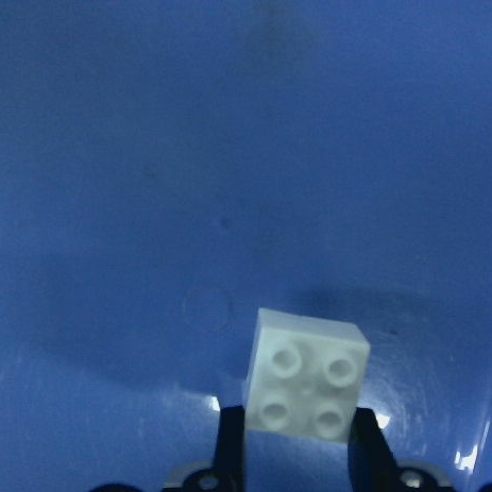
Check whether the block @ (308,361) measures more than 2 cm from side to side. Yes
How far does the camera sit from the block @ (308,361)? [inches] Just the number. 5.7
